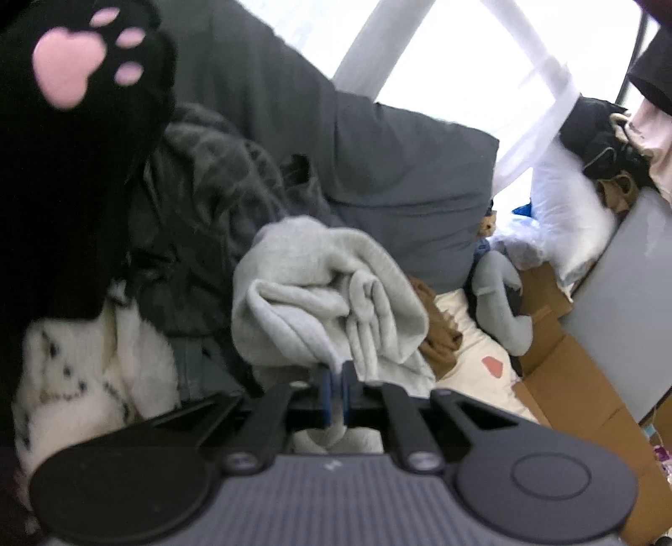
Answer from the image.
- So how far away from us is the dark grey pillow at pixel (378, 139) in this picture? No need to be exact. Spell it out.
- Five hundred thirteen millimetres.
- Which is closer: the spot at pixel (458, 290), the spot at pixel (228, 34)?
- The spot at pixel (228, 34).
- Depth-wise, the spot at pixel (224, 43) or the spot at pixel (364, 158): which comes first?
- The spot at pixel (224, 43).
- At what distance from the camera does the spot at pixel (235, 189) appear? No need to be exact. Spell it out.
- Two hundred twenty-eight millimetres.
